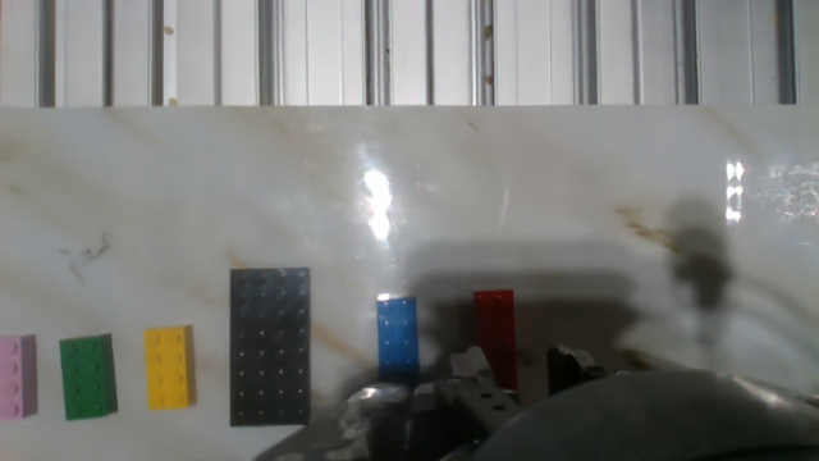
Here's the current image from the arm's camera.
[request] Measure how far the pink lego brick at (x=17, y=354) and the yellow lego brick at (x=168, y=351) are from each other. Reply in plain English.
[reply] Just about 5.8 centimetres.
